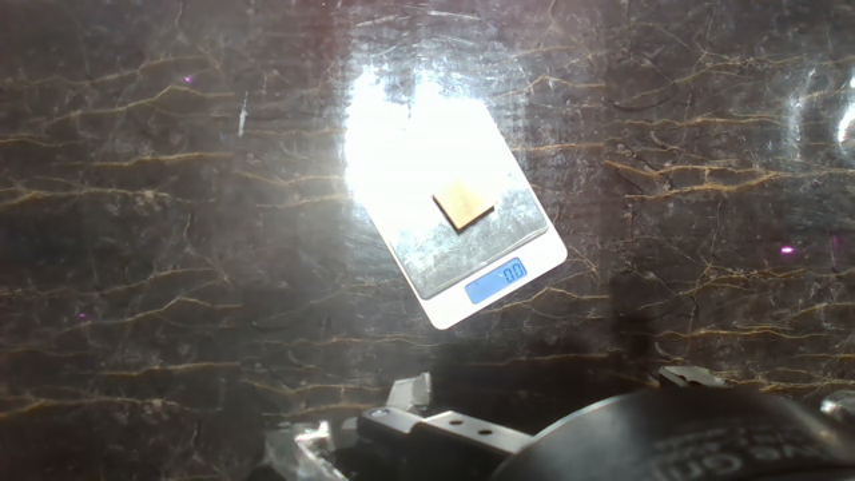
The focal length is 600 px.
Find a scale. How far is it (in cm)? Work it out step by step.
Pixel: (425, 146)
Opposite edges: (378, 79), (502, 296)
Apparent span = sqrt((502 - 378)^2 + (296 - 79)^2) = 250 px
True span: about 17.3 cm
Depth = focal length * true span / apparent span = 600 * 17.3 / 250 = 41.5 cm
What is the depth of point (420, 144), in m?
0.42
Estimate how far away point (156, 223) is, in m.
0.42
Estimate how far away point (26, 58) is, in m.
0.42
